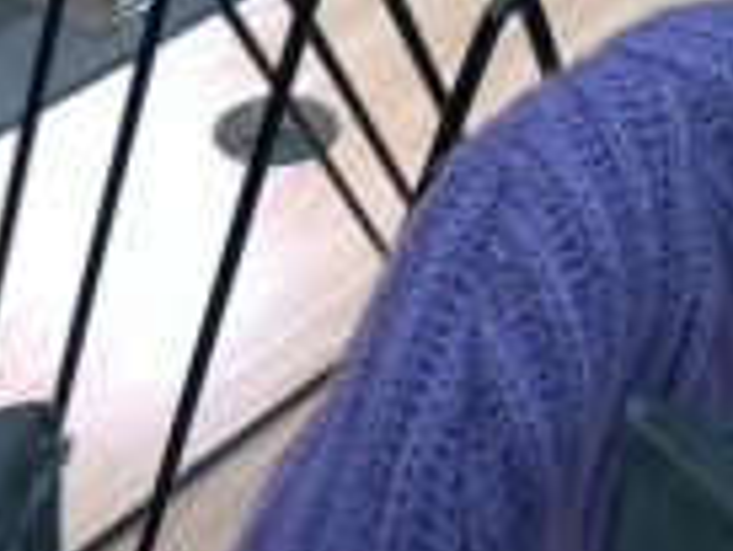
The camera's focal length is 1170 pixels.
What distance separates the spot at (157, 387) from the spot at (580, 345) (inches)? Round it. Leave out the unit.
9
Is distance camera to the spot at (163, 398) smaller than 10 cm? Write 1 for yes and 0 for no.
0
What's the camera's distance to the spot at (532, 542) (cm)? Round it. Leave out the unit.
13
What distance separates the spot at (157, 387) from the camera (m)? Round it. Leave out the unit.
0.36
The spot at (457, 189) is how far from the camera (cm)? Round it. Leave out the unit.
14
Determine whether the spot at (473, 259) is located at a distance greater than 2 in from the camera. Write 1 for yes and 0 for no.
1
